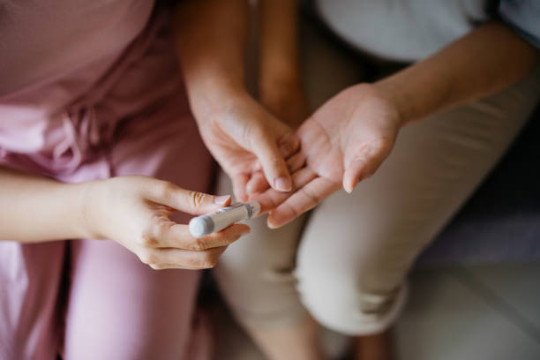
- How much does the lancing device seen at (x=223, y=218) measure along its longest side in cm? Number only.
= 9.0
